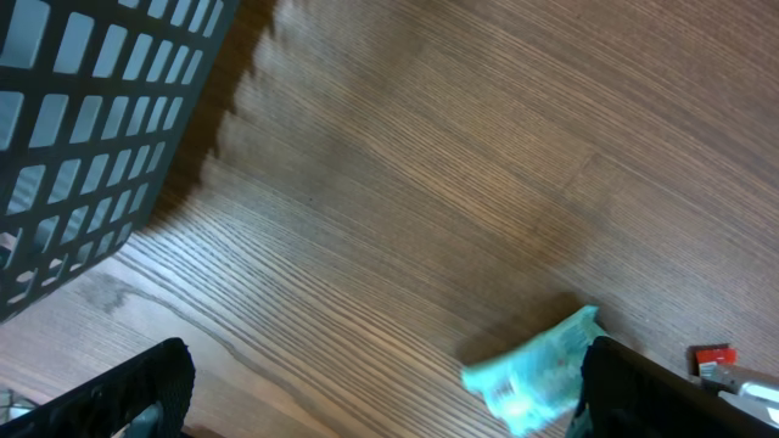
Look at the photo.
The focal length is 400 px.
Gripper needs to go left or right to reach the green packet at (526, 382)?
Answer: right
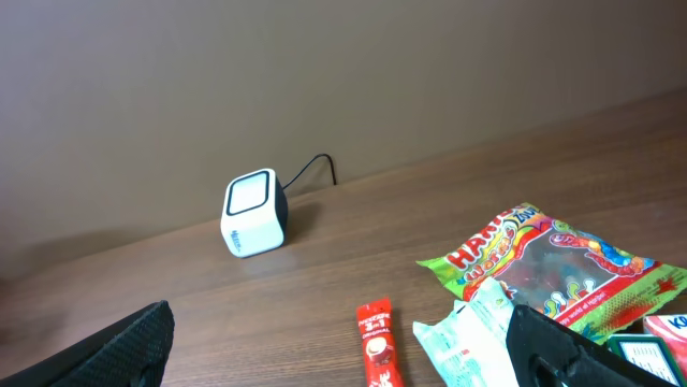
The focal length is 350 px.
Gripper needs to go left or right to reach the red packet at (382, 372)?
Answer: right
